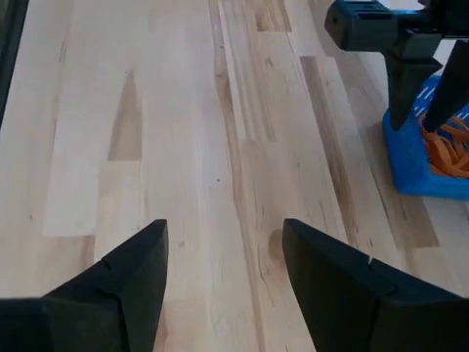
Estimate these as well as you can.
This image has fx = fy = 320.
### is the gripper right of the blue basket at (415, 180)
Return a boolean.
false

### Camera distance of the blue basket? Reply in plain English.
The distance between the lens and the blue basket is 27.1 cm.

